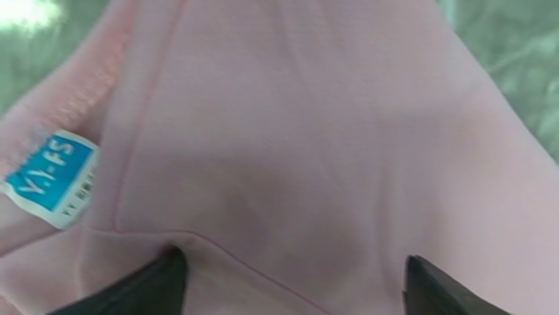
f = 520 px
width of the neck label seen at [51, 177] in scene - 24mm.
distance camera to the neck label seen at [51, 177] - 131mm.
